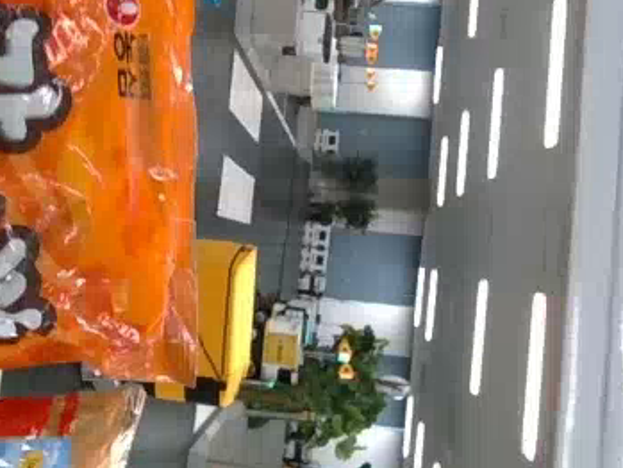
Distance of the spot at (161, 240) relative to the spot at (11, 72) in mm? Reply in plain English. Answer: The distance is about 79 mm.
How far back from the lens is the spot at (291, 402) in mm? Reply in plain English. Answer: The spot at (291, 402) sits about 7606 mm away.
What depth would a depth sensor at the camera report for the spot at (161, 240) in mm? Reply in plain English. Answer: Looks like 254 mm.
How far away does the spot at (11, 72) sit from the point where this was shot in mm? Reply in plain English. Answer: I'd estimate 224 mm.
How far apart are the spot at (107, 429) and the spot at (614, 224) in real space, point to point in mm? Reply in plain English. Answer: ~212 mm
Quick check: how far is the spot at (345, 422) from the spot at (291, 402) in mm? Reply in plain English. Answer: Around 675 mm, point to point.
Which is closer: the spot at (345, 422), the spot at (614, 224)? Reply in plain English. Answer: The closer one is the spot at (614, 224).
